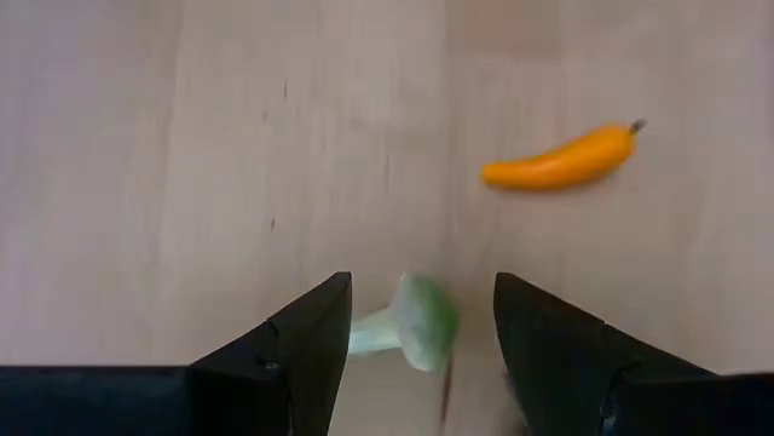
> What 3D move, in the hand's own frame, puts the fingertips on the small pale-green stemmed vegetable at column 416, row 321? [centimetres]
I'd say 0.3 cm left, 0.9 cm down and 0.1 cm back.
